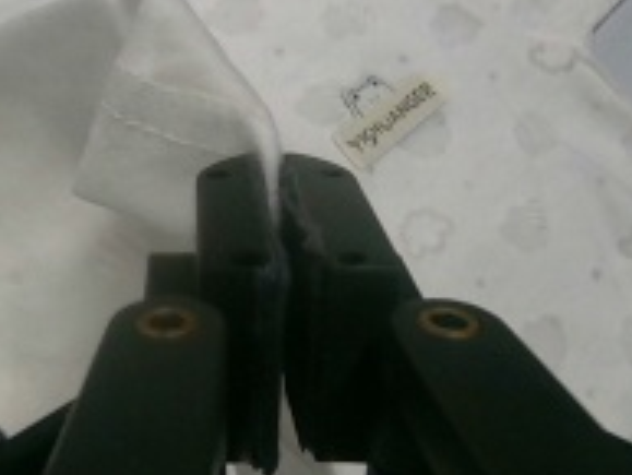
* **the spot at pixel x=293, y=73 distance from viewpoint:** 212 millimetres
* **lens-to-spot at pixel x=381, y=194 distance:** 205 millimetres
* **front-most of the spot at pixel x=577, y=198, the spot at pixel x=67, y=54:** the spot at pixel x=67, y=54
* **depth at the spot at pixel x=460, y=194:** 215 millimetres
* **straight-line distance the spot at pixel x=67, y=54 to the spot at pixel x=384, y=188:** 93 millimetres
